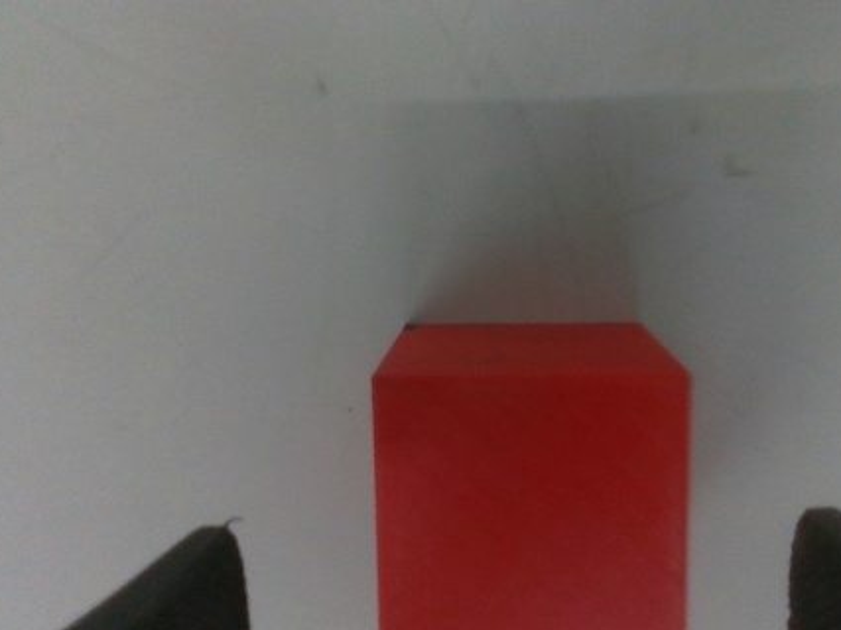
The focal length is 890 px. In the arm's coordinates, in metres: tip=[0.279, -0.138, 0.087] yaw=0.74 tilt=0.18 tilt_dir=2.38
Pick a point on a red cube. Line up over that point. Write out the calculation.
Red cube: at (530, 499)
Going straight down, the gripper lands at: (526, 549)
Error right in the picture ≈ 0.001 m
Error up in the picture ≈ 0.007 m
Picture right, in the arm's axes = (cos(yaw), sin(yaw)) = (cos(0.74), sin(0.74)) = (0.738, 0.674)
Picture up, in the arm's axes = (-sin(yaw), cos(yaw)) = (-0.674, 0.738)
Move = error right × picture right + error up × picture up = 0.001 × (0.738, 0.674) + 0.007 × (-0.674, 0.738) = (-0.004, 0.006) m
Goal = tip + move = (0.279, -0.138) + (-0.004, 0.006) = (0.275, -0.132) m
Distance to move = √((-0.004)² + 0.006²) = 0.007 m
Already lined up (within 0.02 m)? 0.007 < 0.02, so yes
